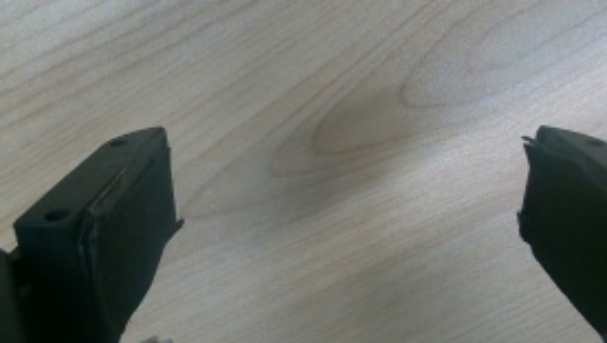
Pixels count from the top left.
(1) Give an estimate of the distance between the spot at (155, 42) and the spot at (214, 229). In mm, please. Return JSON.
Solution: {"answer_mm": 59}
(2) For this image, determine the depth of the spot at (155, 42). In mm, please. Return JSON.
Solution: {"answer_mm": 139}
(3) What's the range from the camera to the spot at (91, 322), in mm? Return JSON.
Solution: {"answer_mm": 74}
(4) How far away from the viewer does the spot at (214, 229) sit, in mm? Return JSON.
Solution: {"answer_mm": 150}
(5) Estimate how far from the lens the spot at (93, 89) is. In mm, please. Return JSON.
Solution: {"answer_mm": 141}
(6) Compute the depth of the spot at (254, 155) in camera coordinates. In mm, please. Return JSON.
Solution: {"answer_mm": 145}
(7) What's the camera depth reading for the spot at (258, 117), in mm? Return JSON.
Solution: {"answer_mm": 143}
